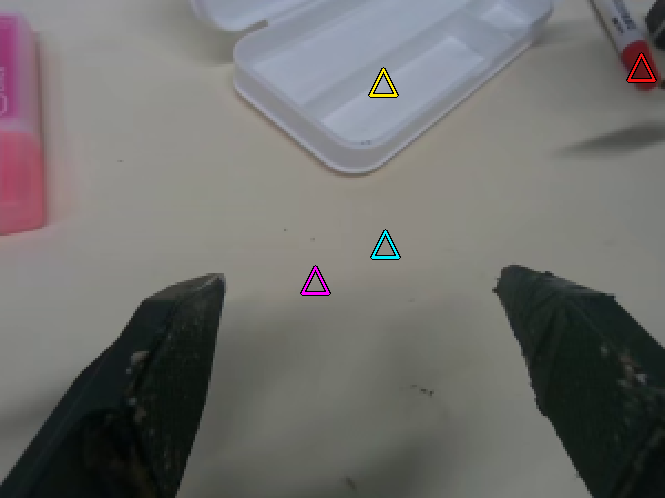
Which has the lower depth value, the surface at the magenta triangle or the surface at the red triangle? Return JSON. {"answer": "surface at the magenta triangle"}
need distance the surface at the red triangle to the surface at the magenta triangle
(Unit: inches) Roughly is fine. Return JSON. {"answer_in": 10}
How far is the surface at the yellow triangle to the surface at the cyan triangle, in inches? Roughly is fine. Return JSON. {"answer_in": 4}
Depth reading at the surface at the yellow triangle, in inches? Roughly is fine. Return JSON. {"answer_in": 8}
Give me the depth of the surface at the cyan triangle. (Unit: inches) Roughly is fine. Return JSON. {"answer_in": 6}
